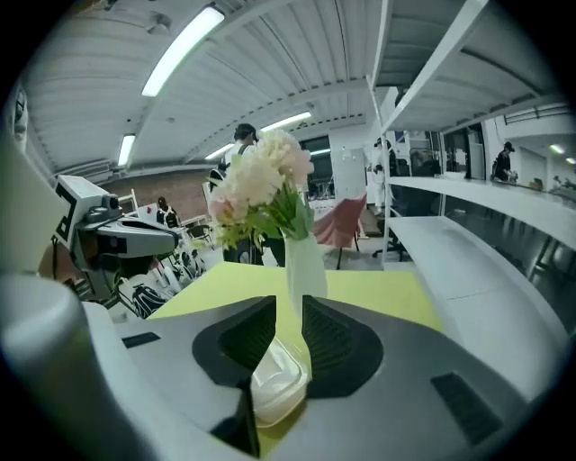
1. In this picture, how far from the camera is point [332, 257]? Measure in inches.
Estimated at 74.4 in.
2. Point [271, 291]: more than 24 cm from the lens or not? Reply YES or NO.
YES
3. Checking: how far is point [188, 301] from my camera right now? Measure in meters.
0.395 m from the camera.
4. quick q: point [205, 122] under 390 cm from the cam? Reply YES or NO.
YES
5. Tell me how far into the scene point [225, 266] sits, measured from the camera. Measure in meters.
Estimated at 0.594 m.
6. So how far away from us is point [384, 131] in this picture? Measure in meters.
Somewhere near 0.788 m.
